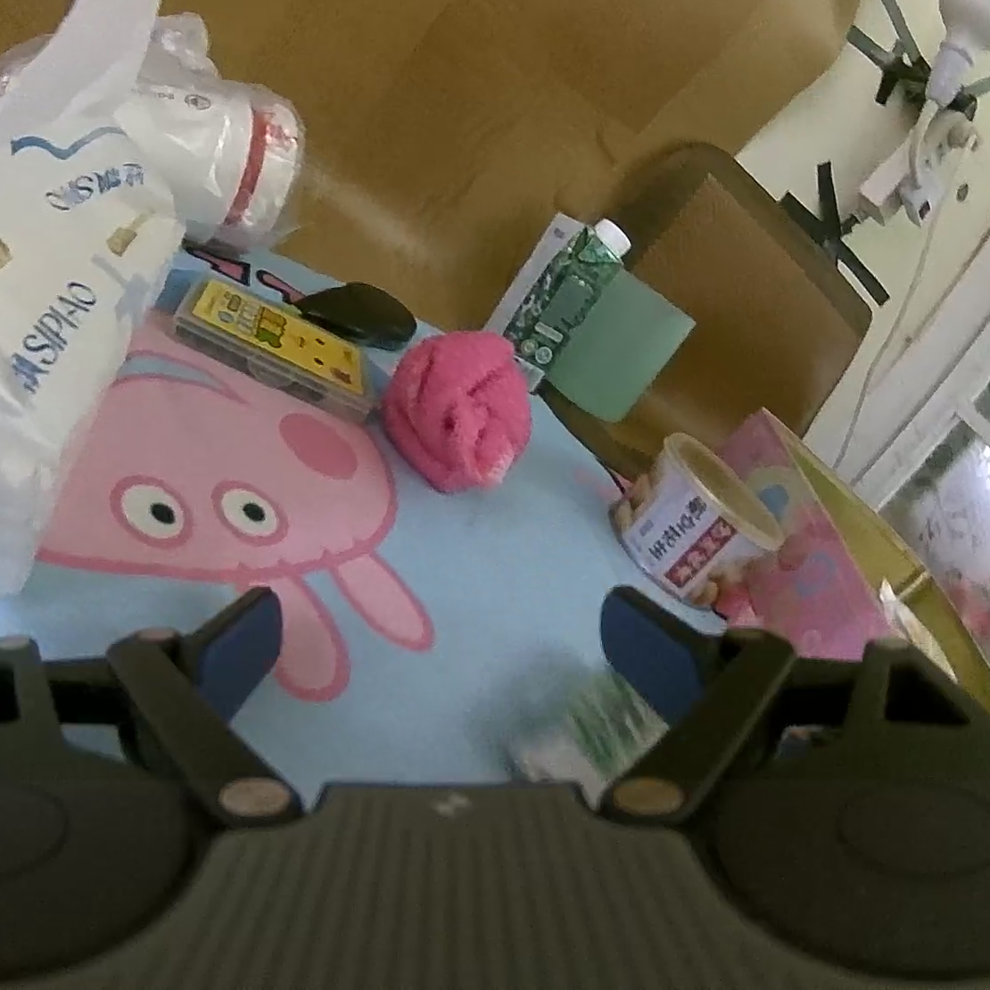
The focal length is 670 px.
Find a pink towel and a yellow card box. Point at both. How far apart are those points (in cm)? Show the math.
Pink towel: pixel (457, 400), depth ~ 24.6 cm
Yellow card box: pixel (223, 319), depth ~ 25.0 cm
Difference in the image plane ~ 9.9 cm
Depth difference = 25.0 - 24.6 = 0.4 cm
Total distance = sqrt(difference in the image plane**2 + depth difference**2) = sqrt(9.9**2 + 0.4**2) = 9.9 cm
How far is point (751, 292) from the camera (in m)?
0.538
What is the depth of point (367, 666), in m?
0.170
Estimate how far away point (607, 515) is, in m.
0.352
